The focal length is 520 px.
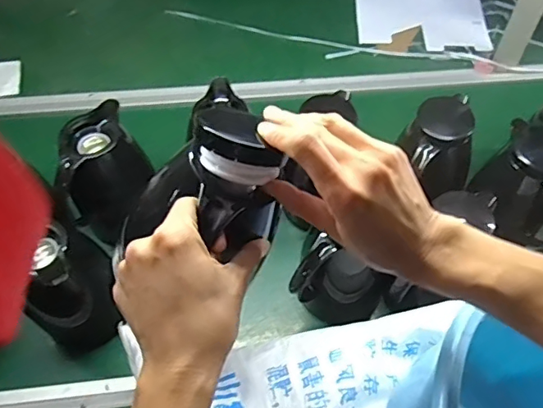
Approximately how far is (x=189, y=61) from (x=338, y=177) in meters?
0.845

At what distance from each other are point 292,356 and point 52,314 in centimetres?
34.1

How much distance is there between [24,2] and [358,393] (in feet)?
3.690

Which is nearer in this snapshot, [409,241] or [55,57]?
[409,241]

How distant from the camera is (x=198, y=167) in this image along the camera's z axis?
394 millimetres

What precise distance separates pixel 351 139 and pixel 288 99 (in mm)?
650

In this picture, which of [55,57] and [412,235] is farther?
[55,57]

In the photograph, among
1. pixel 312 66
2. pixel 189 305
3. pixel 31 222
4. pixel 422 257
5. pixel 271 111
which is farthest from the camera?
pixel 312 66

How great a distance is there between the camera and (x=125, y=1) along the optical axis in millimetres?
1199

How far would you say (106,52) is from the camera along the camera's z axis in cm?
111.9

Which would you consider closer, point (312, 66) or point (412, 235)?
point (412, 235)

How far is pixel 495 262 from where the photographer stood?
34.5 cm

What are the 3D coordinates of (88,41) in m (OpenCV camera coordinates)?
(-0.377, -0.336, 1.136)

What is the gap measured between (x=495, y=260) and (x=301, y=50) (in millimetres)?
813

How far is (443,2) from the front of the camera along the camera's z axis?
1.171 meters

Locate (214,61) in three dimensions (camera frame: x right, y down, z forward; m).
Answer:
(-0.115, -0.291, 1.099)

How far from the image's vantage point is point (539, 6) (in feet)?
3.074

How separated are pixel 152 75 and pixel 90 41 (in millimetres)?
163

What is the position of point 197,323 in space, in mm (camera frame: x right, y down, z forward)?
(-46, 75, 324)

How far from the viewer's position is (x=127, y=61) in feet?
3.627

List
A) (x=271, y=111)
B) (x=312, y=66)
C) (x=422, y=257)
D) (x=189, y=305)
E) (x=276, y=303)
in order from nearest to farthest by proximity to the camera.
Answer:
1. (x=189, y=305)
2. (x=422, y=257)
3. (x=271, y=111)
4. (x=276, y=303)
5. (x=312, y=66)

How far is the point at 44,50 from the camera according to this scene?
1.113m

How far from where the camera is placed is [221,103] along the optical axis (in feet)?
2.472
